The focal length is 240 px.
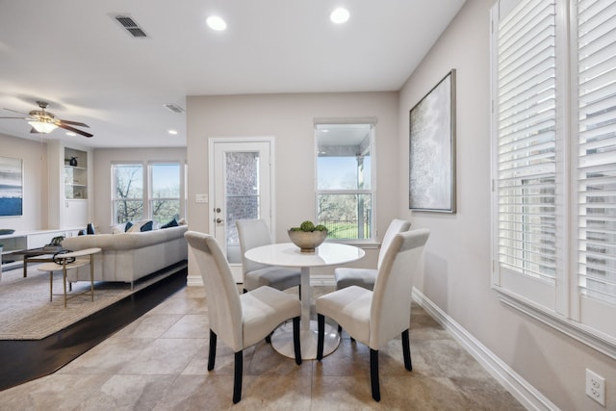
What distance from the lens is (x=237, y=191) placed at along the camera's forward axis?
346 cm

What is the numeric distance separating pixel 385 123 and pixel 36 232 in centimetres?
697

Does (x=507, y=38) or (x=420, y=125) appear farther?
(x=420, y=125)

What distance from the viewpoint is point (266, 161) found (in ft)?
11.1

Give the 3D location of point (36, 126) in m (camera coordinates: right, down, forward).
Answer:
(-3.85, -1.12, 3.47)

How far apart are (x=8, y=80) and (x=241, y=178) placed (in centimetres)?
286

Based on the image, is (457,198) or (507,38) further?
(457,198)

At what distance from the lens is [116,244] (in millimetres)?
3137

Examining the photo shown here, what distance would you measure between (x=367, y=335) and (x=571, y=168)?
127 cm

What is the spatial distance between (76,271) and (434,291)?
14.2ft

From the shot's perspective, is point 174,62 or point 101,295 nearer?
point 174,62

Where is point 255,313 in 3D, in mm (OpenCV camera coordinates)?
(-320, 657, 1492)

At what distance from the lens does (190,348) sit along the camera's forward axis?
1895 mm

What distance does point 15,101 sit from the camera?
3.44 m

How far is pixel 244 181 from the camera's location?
345cm

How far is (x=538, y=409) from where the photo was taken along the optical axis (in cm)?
126

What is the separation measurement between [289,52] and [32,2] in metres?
1.94

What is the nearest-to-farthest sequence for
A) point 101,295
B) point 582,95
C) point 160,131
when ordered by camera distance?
point 582,95 < point 101,295 < point 160,131

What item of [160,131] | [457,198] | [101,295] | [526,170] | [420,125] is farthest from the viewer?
[160,131]

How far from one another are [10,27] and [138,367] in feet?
9.57

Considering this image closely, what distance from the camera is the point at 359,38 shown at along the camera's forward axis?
2.24 m

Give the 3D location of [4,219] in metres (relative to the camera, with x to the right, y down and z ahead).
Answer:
(-5.96, 0.28, 4.80)

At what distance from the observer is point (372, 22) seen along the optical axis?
2.04 meters
